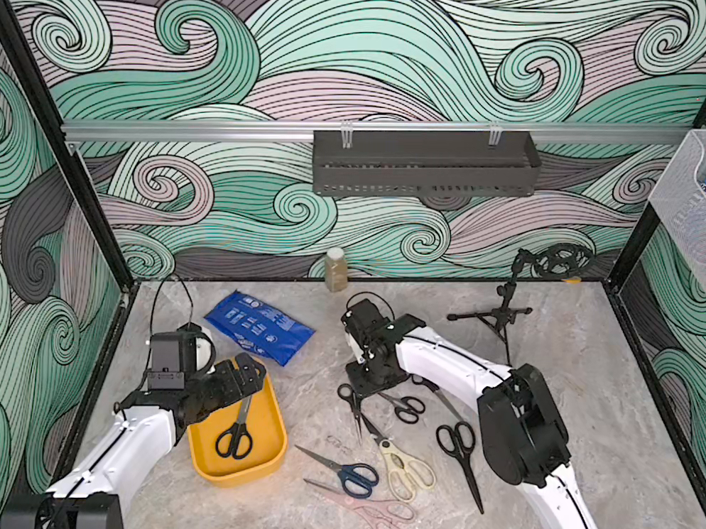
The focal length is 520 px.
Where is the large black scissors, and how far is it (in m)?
(449, 439), 0.969 m
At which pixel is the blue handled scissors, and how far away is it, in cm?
(357, 479), 91.2 cm
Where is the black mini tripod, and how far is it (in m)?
(501, 316), 1.076 m
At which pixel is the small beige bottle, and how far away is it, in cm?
(335, 267), 115.7 cm
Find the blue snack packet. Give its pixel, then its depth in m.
(261, 329), 1.106 m
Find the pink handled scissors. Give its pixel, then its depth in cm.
(388, 517), 87.1 cm
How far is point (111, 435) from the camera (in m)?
0.56
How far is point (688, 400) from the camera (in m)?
1.03
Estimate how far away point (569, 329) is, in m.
1.15
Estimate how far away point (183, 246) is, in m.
1.20
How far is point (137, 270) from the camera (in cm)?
126.4
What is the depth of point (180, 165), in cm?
105.3
